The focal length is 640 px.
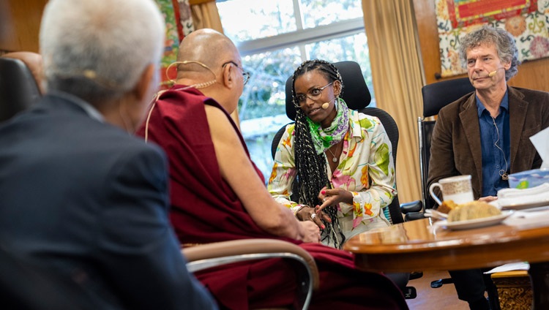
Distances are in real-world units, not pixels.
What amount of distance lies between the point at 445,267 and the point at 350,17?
180 inches

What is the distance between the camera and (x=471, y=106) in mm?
2826

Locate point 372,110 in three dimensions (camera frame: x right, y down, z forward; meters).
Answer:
(0.50, -0.23, 3.30)

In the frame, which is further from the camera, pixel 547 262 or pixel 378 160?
pixel 378 160

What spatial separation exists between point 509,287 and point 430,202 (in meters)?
0.72

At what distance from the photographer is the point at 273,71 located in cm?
604

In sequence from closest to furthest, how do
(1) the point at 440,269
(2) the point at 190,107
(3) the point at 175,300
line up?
(3) the point at 175,300 → (1) the point at 440,269 → (2) the point at 190,107

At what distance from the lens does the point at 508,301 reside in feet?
9.10

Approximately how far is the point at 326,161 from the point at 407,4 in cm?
286

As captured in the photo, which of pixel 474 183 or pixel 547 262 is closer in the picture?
pixel 547 262

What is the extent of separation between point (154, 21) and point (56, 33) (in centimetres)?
16

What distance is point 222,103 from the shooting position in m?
2.19

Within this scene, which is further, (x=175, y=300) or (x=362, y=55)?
(x=362, y=55)

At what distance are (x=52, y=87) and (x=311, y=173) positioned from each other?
1943 millimetres

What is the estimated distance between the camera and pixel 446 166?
9.26ft

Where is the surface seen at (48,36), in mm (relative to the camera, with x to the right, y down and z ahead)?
(-353, -185, 1001)

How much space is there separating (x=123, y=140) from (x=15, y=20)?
4371 mm

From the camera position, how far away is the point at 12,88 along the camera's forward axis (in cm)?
161

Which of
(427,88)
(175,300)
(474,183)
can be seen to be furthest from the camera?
(427,88)

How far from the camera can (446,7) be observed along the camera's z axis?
195 inches

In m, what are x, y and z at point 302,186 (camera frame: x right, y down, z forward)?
(0.13, 0.14, 2.91)

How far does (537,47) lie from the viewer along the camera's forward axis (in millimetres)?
4789

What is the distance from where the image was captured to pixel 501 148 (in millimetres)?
2715
